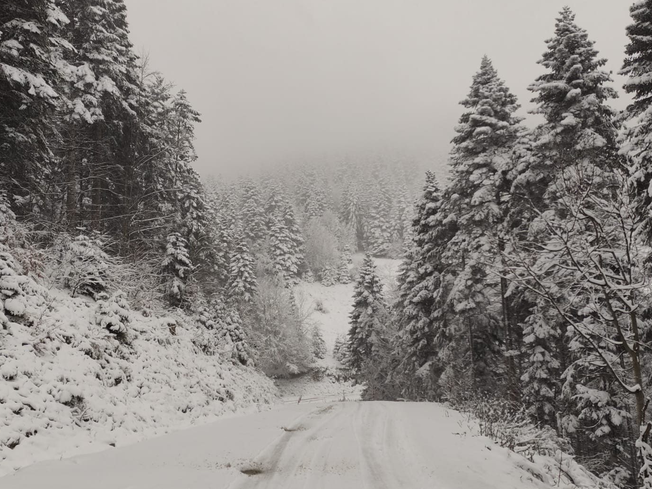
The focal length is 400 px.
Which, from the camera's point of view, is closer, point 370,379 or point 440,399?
point 440,399

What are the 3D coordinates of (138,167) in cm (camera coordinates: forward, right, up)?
(1934, -939, 382)

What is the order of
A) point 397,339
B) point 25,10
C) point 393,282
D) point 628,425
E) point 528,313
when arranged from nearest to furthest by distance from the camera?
1. point 25,10
2. point 628,425
3. point 528,313
4. point 397,339
5. point 393,282

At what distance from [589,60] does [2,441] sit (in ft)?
73.6

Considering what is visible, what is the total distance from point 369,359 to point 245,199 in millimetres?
46617

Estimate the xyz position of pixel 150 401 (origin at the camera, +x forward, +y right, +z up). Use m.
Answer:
(11.49, -5.21, -4.65)

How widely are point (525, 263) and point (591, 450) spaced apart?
1751 cm

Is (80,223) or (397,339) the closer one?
(80,223)

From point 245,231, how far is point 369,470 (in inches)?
2299

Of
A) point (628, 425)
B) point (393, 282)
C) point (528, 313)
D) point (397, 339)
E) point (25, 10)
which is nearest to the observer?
point (25, 10)

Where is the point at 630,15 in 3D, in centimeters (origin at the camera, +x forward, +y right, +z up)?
(1475, 1045, 790)

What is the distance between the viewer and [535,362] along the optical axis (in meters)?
17.2

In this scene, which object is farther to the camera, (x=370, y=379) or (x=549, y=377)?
(x=370, y=379)

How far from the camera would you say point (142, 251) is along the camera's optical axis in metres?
20.9

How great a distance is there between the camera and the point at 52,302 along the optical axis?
11.0 metres

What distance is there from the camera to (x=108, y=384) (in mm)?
10499

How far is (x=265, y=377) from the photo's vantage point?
87.7ft

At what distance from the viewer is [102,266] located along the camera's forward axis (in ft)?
44.9

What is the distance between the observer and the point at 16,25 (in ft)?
40.8

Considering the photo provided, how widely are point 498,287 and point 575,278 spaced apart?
1551 cm

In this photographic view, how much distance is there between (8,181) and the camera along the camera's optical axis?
13796mm

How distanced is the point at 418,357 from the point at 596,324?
1444cm

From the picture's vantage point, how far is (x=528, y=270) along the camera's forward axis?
7.05 metres
